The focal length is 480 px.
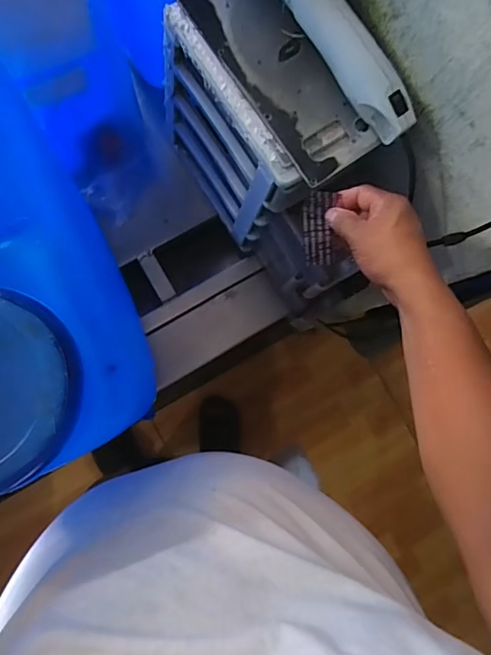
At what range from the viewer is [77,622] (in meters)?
0.27

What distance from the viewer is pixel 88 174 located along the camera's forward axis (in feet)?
2.18

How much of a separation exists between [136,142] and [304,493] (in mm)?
527

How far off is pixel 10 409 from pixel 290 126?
37.7 cm

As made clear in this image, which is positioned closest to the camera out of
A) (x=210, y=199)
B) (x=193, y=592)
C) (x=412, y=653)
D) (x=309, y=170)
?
(x=412, y=653)

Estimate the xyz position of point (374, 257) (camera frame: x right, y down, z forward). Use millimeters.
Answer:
(114, -62, 434)

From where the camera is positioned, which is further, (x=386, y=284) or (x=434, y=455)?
(x=386, y=284)

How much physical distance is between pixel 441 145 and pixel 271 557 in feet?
1.37

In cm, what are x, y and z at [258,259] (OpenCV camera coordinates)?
(1.9, -10.3, 74.1)

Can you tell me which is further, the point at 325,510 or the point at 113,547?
the point at 325,510

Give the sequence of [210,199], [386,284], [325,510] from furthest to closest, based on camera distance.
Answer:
1. [210,199]
2. [386,284]
3. [325,510]

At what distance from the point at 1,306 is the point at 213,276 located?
0.48m

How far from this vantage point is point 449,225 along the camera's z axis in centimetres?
54.1

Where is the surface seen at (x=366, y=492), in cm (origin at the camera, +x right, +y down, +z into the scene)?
(34.3, 46.9, 137.2)

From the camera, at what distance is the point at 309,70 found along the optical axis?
499mm

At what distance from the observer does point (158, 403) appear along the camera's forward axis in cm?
134.7

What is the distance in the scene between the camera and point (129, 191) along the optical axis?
0.71 meters

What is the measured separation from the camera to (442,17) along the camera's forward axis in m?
0.41

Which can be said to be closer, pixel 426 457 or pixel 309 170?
pixel 426 457

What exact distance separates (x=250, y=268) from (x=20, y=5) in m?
0.43

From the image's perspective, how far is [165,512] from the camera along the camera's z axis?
12.87 inches

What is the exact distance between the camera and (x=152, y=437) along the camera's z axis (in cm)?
135.4

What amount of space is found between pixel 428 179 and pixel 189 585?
1.511 feet
